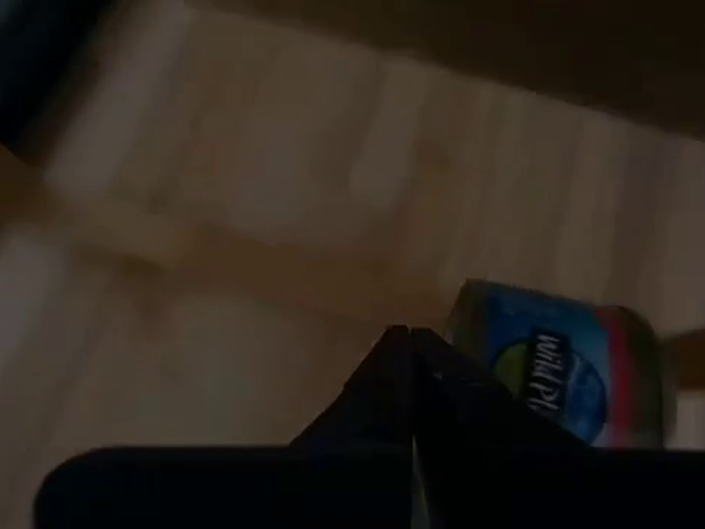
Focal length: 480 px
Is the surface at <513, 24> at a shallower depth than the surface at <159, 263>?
No.

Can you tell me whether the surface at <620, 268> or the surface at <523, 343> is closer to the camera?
surface at <523, 343>

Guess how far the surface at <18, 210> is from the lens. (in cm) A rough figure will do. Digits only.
19

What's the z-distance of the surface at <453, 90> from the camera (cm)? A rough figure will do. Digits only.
21

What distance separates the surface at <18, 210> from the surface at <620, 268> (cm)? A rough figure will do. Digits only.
24

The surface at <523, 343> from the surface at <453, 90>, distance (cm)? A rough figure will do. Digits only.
14

